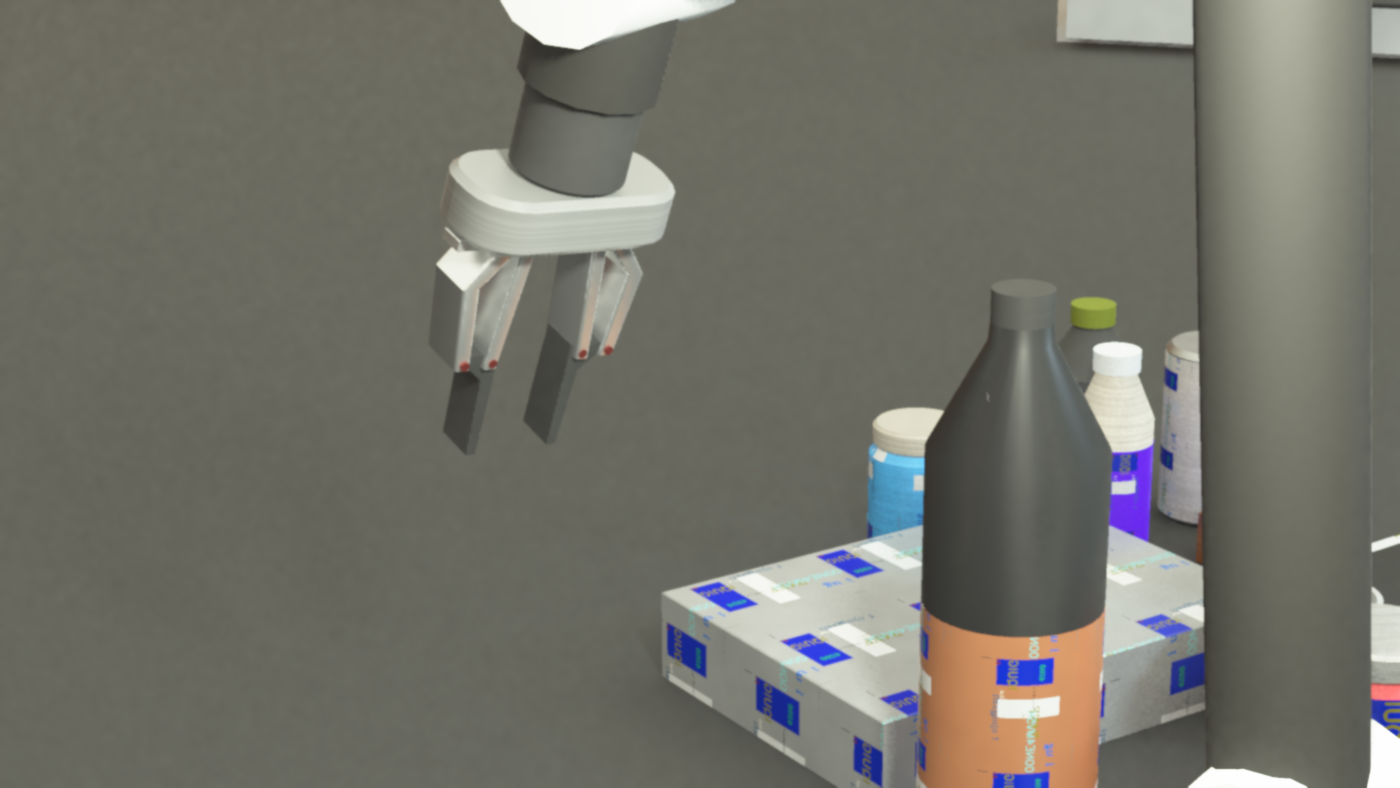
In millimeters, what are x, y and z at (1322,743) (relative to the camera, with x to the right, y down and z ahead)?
(241, 135, 1032)

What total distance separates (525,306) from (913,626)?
34.07 inches

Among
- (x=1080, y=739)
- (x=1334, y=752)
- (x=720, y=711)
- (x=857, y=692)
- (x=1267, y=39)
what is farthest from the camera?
(x=720, y=711)

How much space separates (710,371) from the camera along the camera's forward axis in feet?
6.96

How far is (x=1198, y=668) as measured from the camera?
150.8 cm

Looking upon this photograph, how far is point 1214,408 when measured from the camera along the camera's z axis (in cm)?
101.4

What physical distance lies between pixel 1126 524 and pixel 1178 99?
148.3 centimetres

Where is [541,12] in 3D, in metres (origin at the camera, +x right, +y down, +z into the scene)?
(-0.067, -0.161, 1.126)

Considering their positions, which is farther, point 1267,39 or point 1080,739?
point 1080,739

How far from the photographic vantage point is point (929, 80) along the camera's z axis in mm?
3193

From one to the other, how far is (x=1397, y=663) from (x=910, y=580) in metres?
0.39

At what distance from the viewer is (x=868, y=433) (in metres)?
1.98

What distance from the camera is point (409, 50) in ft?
11.10

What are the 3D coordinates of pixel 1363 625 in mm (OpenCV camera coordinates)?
(257, 90, 1030)

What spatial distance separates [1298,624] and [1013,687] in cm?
24.5

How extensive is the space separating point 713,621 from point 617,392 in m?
0.58

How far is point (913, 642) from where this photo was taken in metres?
1.48

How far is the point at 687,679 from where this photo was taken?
60.76 inches

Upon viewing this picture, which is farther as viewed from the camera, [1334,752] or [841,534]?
[841,534]

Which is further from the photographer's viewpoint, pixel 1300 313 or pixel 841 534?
pixel 841 534

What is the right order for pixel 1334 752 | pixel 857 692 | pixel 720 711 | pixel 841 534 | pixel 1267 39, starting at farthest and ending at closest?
pixel 841 534, pixel 720 711, pixel 857 692, pixel 1334 752, pixel 1267 39

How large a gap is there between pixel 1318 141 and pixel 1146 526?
2.498ft

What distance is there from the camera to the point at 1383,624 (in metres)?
1.27
